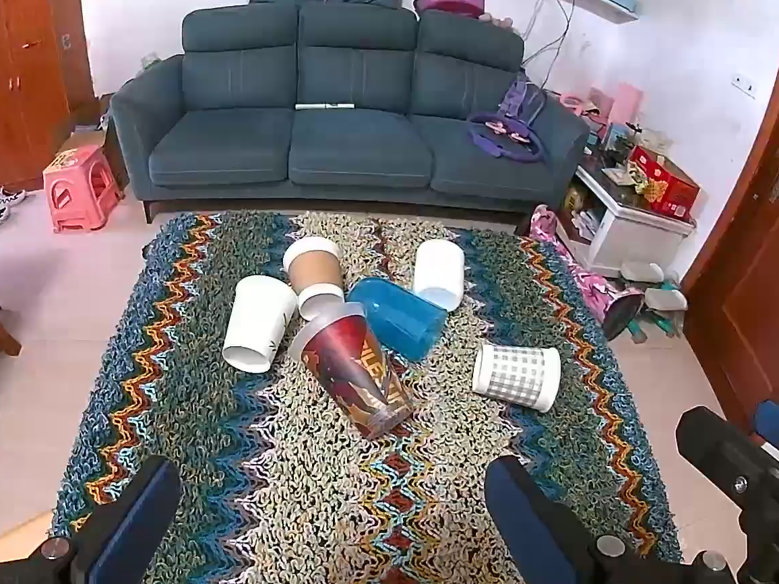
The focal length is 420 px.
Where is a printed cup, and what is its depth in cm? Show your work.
Location: (335, 345)
Endpoints: (318, 315), (378, 435)
Apparent span = √((378 - 318)² + (435 - 315)²) = 134 px
True span ≈ 12.2 cm
Distance from the camera = focal length × true span / apparent span = 420 × 12.2 / 134 = 38.2 cm
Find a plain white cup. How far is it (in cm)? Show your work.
Location: (265, 302)
Endpoints: (249, 372), (270, 277)
Apparent span = √((270 - 249)² + (372 - 277)²) = 97 px
True span ≈ 10.2 cm
Distance from the camera = focal length × true span / apparent span = 420 × 10.2 / 97 = 44.2 cm
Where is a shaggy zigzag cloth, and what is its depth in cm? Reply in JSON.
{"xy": [328, 573], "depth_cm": 30.6}
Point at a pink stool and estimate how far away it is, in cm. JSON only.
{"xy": [81, 187], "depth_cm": 153.5}
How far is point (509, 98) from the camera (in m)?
1.662
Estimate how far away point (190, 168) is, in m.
1.452
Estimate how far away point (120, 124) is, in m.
1.320
